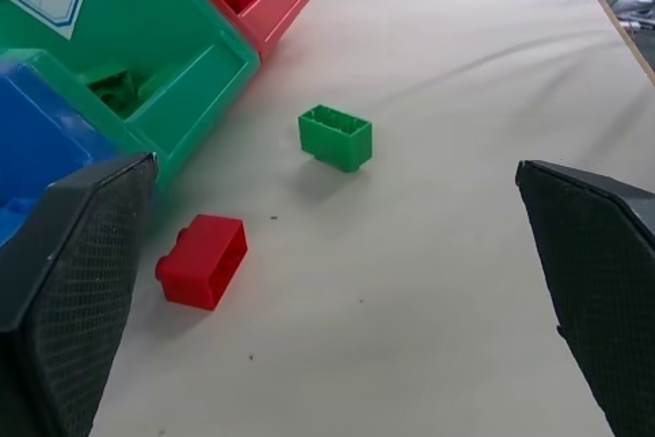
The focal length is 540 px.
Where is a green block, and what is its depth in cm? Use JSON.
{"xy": [336, 137], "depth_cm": 24.8}
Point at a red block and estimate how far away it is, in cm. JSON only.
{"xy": [195, 273], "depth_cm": 18.5}
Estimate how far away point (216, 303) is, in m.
0.190
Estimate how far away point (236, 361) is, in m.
0.170
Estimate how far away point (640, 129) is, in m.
0.260
